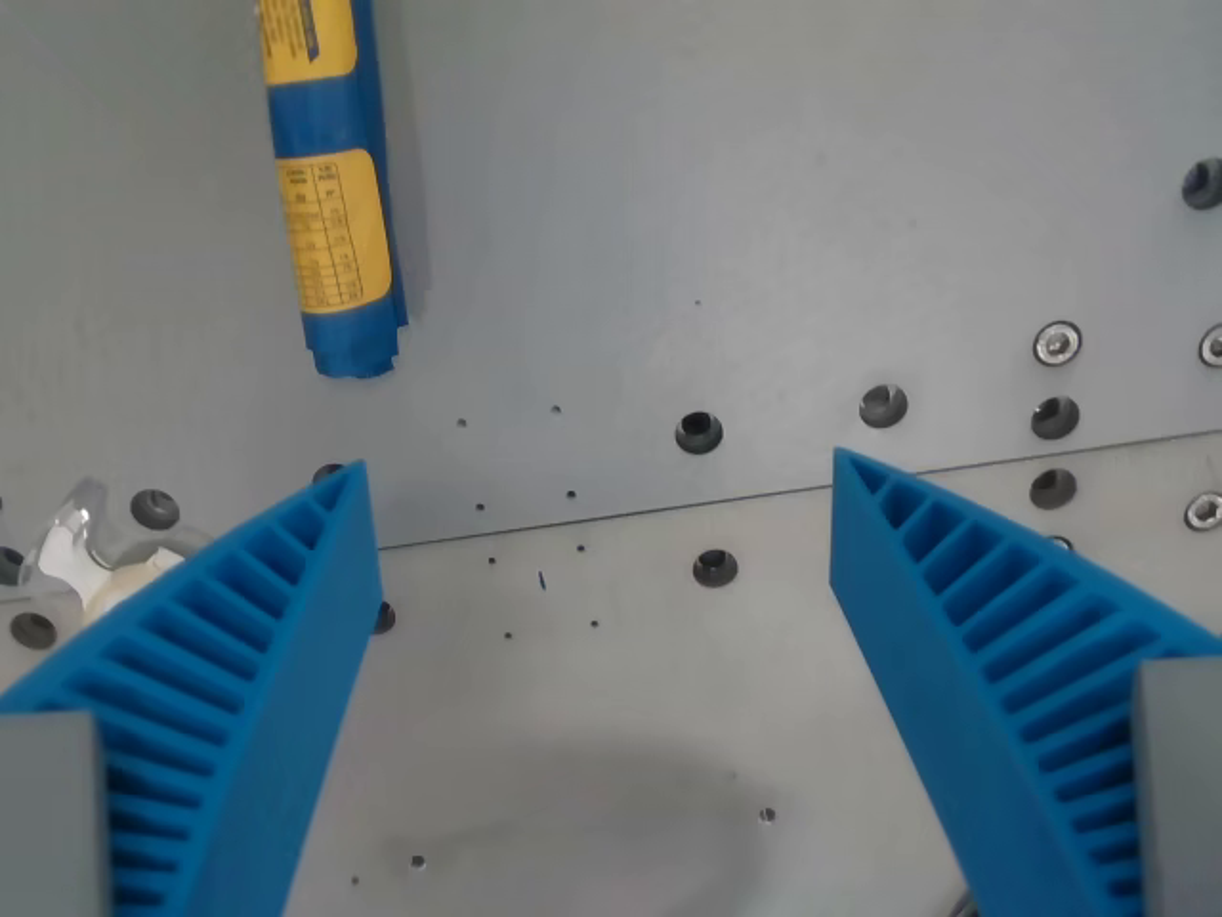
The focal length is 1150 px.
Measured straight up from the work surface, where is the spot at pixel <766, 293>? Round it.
Its height is 0 centimetres.
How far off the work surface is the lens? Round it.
It's 40 centimetres up.
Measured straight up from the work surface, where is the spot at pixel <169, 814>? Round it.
It's 33 centimetres up.
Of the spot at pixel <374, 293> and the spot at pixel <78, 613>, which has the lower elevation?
The spot at pixel <78, 613> is lower.
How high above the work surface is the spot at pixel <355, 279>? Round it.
It's 3 centimetres up.
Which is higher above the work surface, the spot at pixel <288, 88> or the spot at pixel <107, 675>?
It's the spot at pixel <107, 675>.
